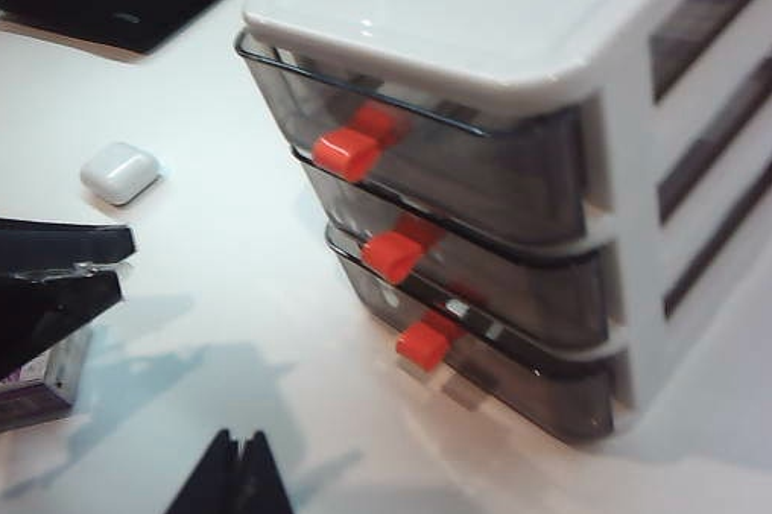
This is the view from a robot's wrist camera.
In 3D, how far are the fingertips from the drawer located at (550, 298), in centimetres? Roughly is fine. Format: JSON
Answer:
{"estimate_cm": 14}
